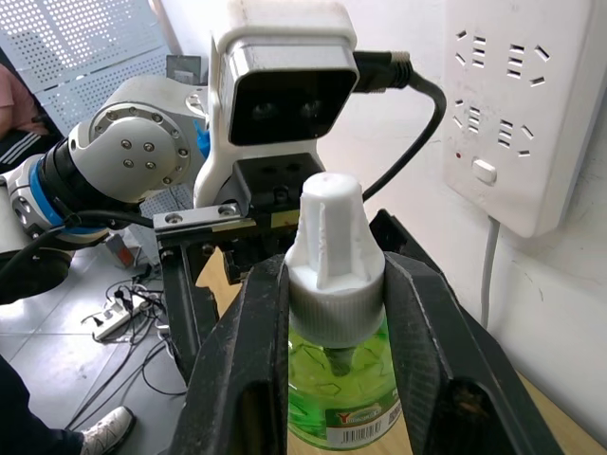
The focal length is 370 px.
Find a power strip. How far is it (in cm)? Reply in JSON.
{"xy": [115, 317], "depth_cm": 142.6}
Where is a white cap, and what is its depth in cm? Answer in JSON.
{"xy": [336, 263], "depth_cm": 8.8}
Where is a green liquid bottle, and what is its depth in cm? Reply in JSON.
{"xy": [344, 403], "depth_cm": 10.8}
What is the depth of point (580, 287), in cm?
25.8
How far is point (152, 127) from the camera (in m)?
0.199
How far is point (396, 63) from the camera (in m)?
0.146
